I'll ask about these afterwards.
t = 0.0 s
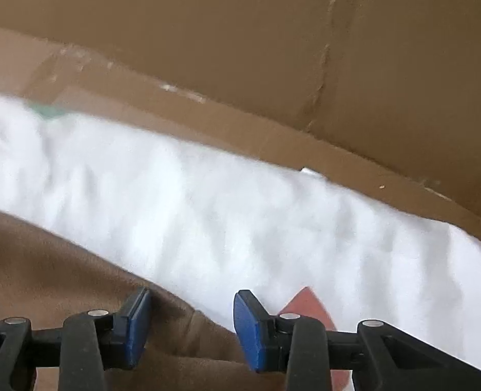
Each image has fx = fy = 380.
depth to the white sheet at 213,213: 192mm
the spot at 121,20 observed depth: 244mm
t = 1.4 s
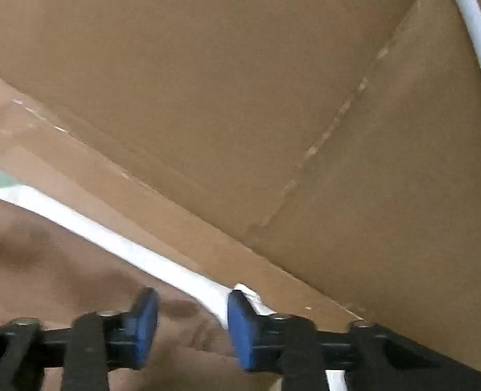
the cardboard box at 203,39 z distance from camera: 183mm
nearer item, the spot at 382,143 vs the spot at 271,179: the spot at 382,143
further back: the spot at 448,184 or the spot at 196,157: the spot at 196,157
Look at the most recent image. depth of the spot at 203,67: 194mm
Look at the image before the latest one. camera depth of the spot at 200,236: 186mm
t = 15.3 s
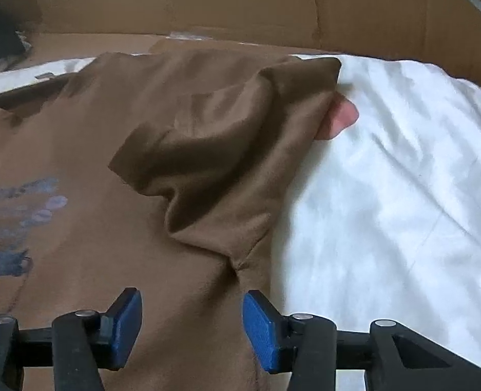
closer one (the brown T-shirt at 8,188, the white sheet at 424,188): the white sheet
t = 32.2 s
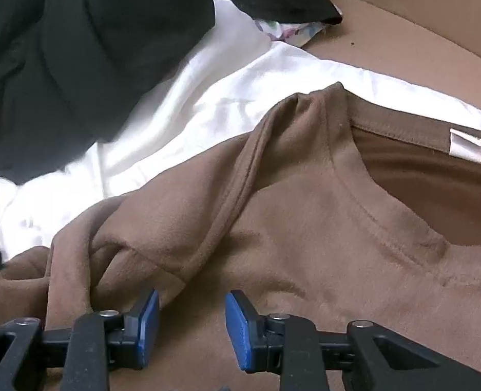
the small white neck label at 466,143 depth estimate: 227mm
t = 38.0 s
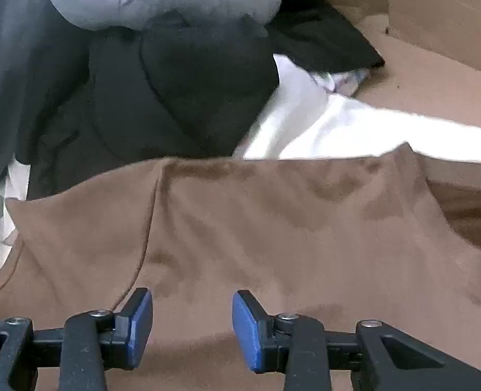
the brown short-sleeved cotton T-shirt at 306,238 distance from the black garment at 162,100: 149mm
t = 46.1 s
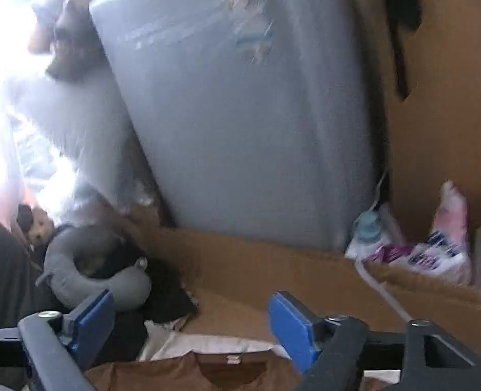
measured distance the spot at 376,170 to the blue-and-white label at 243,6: 481mm
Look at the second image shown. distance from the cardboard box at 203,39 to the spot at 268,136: 62mm
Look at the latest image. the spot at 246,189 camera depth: 809mm
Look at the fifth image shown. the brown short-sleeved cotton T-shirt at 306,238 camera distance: 255mm
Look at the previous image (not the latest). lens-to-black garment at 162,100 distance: 285mm
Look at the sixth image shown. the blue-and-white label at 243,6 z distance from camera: 561mm
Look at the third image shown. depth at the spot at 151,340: 189mm
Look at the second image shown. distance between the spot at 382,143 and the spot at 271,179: 72mm
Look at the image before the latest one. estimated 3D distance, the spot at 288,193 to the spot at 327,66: 167mm
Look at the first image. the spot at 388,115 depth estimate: 204mm
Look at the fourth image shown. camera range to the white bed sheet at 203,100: 290mm
